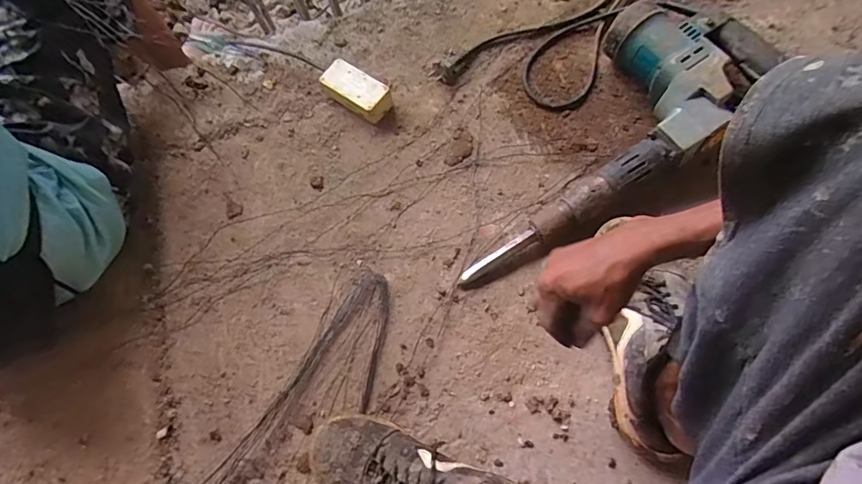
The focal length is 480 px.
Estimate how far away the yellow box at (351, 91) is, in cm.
77.6
